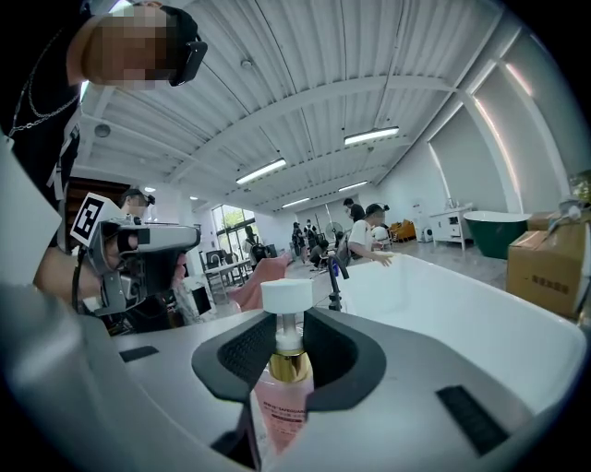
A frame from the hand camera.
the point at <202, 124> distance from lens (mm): 1481
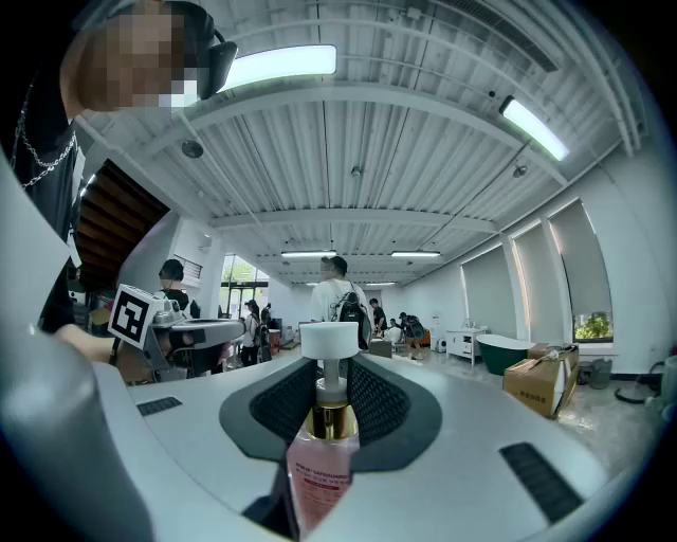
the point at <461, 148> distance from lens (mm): 1204
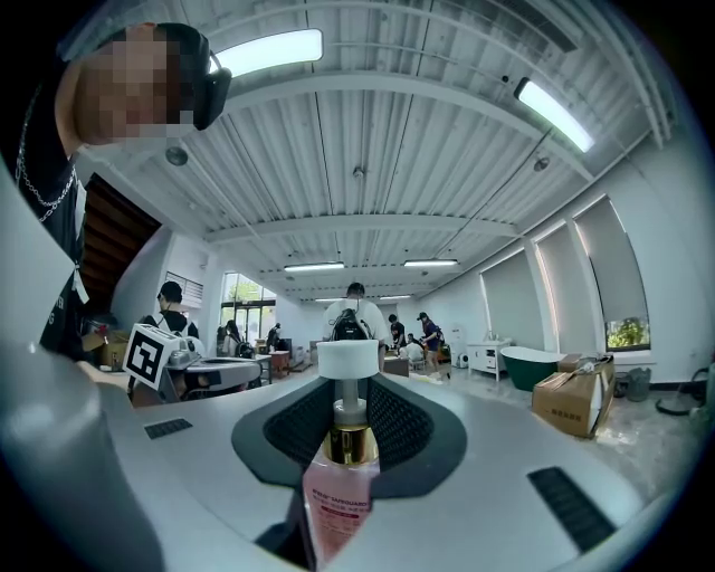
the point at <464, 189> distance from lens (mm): 1768
